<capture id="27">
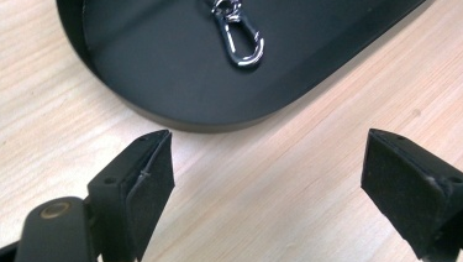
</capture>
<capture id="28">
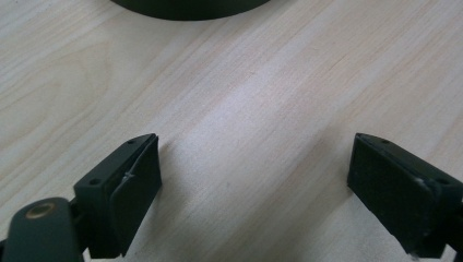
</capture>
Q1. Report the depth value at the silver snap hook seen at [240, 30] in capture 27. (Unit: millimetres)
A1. Maybe 175 millimetres.

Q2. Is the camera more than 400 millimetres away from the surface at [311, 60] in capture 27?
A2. No

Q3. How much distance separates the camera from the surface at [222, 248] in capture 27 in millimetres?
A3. Depth: 151 millimetres.

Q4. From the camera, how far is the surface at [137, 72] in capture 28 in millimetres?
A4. 114 millimetres, roughly.

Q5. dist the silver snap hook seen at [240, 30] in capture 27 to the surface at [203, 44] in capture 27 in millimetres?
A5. Looks like 27 millimetres.

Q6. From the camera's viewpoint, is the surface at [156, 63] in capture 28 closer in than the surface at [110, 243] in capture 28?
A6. No

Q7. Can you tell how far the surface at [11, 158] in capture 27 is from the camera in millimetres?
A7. Close to 146 millimetres.

